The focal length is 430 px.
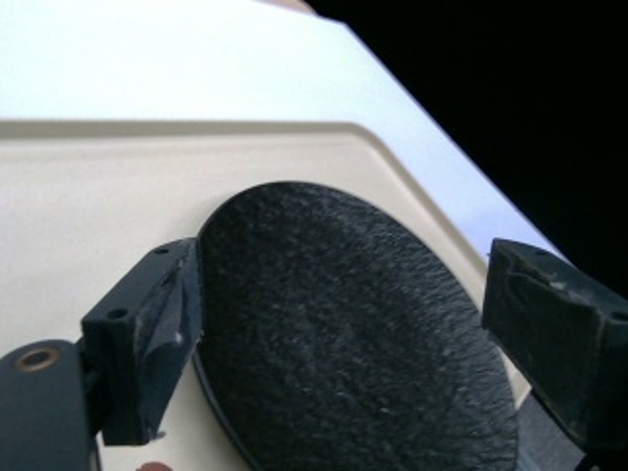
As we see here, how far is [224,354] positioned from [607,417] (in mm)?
143

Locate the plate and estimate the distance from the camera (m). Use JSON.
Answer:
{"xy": [346, 314], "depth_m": 0.246}

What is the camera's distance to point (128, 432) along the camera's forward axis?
0.230 feet

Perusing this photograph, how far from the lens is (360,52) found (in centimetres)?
61.2

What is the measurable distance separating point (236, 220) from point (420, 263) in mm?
140

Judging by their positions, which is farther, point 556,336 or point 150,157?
point 150,157

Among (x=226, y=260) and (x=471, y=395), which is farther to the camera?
(x=471, y=395)

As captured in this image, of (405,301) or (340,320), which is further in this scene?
(405,301)

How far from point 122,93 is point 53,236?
13.3cm

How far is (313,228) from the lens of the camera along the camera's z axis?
269mm

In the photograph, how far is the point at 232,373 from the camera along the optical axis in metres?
0.18

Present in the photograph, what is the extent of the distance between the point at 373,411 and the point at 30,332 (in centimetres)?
15.8

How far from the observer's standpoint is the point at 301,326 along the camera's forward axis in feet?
0.73

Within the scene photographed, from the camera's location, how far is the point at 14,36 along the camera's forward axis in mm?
265

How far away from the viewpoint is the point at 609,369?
0.223 feet

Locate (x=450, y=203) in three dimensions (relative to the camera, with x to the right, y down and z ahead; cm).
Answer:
(14.4, -3.4, 45.0)

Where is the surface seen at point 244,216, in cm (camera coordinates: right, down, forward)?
(-3.9, -1.0, 23.7)

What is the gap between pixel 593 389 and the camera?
69 mm
